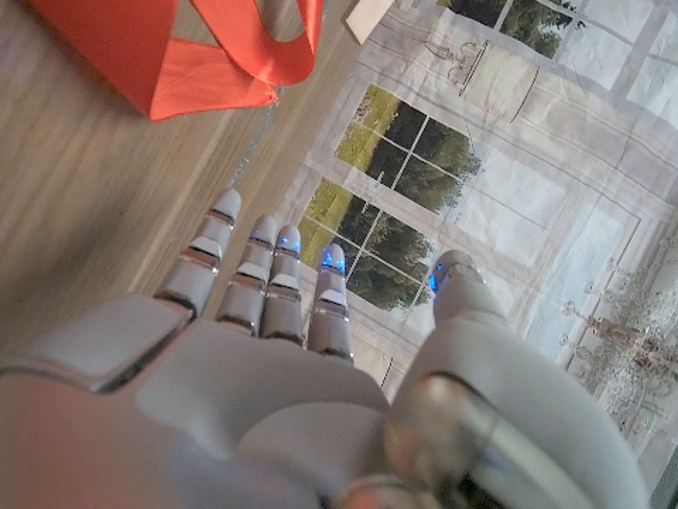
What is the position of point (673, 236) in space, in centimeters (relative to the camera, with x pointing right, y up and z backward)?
(60.8, 2.8, -62.6)

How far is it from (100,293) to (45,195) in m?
0.091

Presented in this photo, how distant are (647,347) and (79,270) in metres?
0.870

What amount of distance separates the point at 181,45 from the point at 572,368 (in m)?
0.745

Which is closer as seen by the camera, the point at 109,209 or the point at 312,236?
the point at 109,209

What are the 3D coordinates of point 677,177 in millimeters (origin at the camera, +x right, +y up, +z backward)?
(624, 130, -640)

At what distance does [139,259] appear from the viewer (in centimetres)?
22.9

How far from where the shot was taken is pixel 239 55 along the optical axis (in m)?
0.223

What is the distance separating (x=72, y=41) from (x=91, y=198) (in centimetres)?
7.7

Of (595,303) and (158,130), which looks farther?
(595,303)

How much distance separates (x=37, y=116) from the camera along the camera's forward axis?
11.6 centimetres

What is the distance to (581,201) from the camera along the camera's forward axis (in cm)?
62.5

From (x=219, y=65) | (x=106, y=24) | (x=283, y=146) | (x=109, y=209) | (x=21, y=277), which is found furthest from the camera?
(x=283, y=146)

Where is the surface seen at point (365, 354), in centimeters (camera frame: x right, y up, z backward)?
(4.7, -17.4, -59.0)

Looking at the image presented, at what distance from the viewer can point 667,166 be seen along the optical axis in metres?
0.639

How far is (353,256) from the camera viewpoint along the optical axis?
599mm

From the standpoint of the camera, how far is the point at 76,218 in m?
0.156

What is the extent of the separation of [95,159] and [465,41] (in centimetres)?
68.9

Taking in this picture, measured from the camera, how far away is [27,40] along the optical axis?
0.336ft

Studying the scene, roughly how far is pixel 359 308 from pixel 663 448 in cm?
58.7

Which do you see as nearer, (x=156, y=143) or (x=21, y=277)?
(x=21, y=277)

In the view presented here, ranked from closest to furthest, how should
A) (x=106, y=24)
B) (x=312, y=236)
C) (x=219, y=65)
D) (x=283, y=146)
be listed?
(x=106, y=24)
(x=219, y=65)
(x=283, y=146)
(x=312, y=236)

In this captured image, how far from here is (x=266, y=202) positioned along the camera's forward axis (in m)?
0.493
